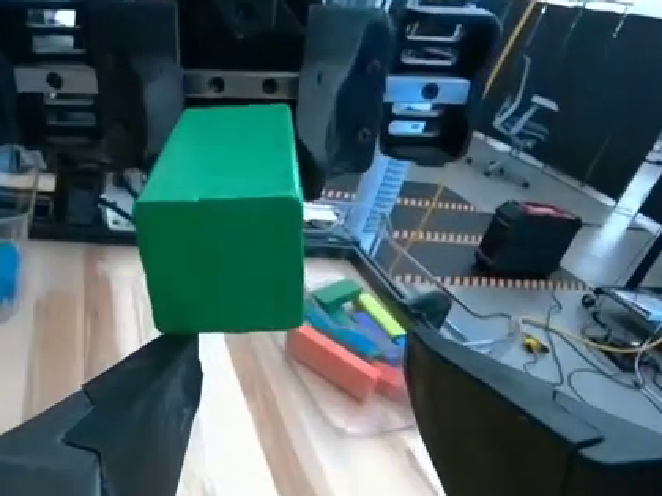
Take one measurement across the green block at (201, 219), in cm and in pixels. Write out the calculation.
Actual size ≈ 2.9 cm
Edges: (136, 222), (301, 216)
Size in the image = √((301 - 136)² + (222 - 216)²) = 165 px
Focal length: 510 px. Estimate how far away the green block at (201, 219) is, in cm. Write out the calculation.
Depth = focal length · actual size / size in the image = 510 · 2.9 / 165 = 9.0 cm
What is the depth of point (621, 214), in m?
4.21
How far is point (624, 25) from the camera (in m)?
4.28
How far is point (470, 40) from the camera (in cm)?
19.0
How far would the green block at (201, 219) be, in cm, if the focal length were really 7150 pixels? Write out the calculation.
Depth = focal length · actual size / size in the image = 7150 · 2.9 / 165 = 125.7 cm
